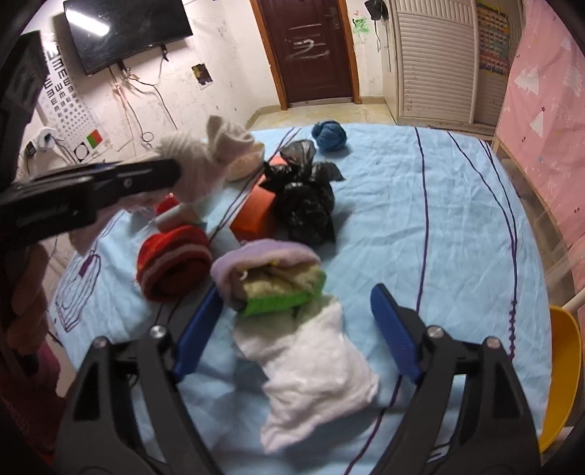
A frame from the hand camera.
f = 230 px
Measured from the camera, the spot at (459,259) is 12.6 centimetres away.
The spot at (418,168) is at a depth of 18.8 centimetres.
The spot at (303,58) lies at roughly 185.1 centimetres from the camera.
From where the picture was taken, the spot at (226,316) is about 13.5 centimetres away.
